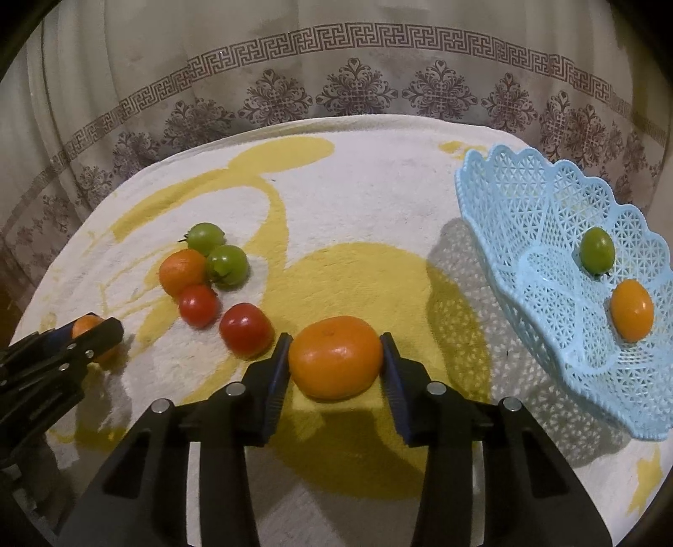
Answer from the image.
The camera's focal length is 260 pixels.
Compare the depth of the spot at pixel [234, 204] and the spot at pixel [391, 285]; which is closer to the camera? the spot at pixel [391, 285]
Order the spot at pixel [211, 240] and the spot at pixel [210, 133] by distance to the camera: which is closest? the spot at pixel [211, 240]
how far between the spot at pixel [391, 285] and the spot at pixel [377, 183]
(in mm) about 117 mm
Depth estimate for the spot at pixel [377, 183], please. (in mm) about 226 mm
